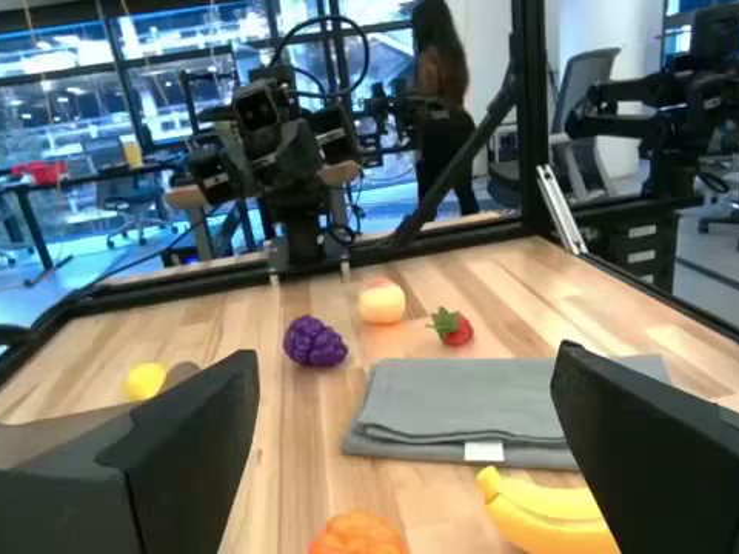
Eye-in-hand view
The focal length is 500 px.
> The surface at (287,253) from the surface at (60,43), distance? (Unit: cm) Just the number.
445.5
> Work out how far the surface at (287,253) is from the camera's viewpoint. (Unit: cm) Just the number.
78.5
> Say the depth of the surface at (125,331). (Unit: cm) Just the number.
65.1
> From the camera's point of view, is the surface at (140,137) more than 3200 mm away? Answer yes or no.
Yes.
